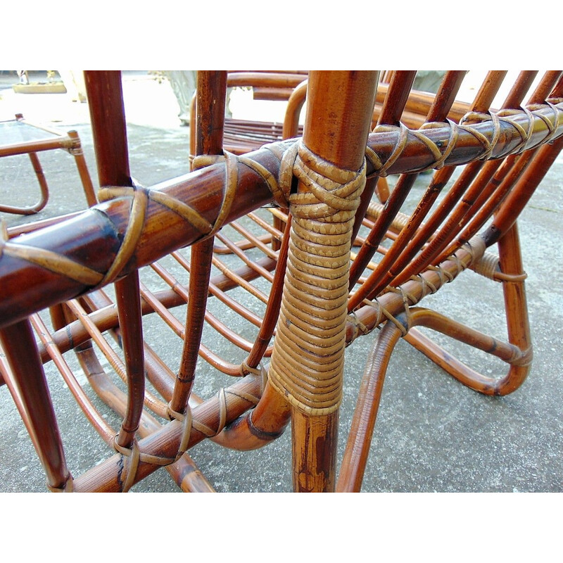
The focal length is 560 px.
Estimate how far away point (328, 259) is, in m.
0.338
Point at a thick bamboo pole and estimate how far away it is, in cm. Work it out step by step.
Pixel: (343, 150)
Opposite edges: (310, 491), (340, 72)
Span in pixels = sqrt((340 - 310)**2 + (491 - 72)**2) = 420 px
True span ~ 22.7 cm
Depth = focal length * true span / span in pixels = 560 * 22.7 / 420 = 30.3 cm
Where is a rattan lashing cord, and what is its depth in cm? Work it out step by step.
Pixel: (315, 281)
Opposite edges: (307, 412), (321, 159)
Span in pixels = sqrt((321 - 307)**2 + (412 - 159)**2) = 253 px
True span ~ 15.9 cm
Depth = focal length * true span / span in pixels = 560 * 15.9 / 253 = 35.2 cm
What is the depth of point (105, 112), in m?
0.254
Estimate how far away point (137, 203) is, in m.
0.263
